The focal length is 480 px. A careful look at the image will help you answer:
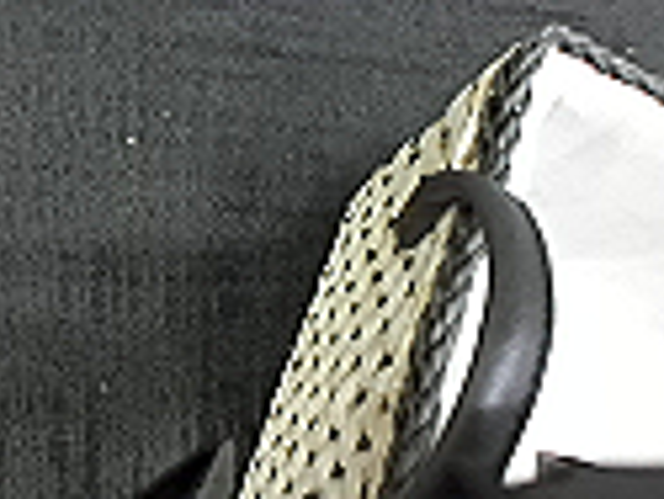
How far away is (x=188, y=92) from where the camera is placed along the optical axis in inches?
12.74

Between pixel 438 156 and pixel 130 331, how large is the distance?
19.8 centimetres

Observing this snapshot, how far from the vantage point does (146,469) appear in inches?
10.18

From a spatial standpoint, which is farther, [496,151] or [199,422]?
[199,422]

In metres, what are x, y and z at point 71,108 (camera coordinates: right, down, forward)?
(-0.167, -0.091, 0.294)

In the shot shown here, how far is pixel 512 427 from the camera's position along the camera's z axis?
96 mm

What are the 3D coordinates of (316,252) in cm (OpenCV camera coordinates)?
(-1.1, 0.2, 32.5)

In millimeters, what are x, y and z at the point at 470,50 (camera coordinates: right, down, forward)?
(115, -168, 417)

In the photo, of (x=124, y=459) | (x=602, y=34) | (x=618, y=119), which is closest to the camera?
(x=618, y=119)

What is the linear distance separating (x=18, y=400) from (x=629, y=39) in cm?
58.9

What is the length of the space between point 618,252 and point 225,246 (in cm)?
23.6

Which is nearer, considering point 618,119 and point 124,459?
point 618,119

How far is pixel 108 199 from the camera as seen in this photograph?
0.288 m

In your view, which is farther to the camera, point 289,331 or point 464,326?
point 289,331

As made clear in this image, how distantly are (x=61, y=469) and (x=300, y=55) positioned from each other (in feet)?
1.037

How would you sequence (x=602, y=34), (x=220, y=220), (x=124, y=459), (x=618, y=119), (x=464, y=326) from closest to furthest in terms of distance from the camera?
(x=464, y=326)
(x=618, y=119)
(x=124, y=459)
(x=220, y=220)
(x=602, y=34)

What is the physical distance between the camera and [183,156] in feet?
1.021

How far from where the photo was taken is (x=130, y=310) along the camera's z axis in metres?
0.276

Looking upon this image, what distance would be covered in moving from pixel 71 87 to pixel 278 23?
0.158m

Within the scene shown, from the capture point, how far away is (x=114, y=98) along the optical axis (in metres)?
0.305

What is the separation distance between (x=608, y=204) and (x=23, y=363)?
12.74 inches

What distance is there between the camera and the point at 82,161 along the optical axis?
0.288 m

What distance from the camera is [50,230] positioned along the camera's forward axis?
0.892ft
